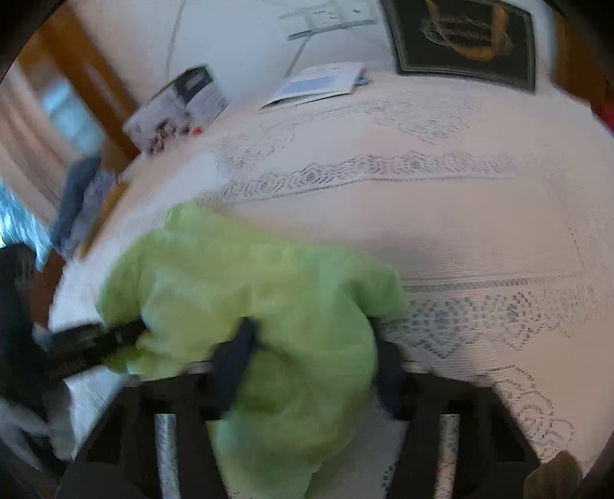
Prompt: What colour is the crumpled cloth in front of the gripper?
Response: Light green

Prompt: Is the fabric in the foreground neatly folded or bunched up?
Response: It is bunched up and crumpled.

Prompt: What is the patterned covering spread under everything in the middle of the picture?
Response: A lace-patterned tablecloth

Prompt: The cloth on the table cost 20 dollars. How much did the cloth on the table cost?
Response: 20 dollars

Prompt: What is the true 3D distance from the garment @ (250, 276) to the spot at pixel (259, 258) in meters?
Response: about 0.014 m

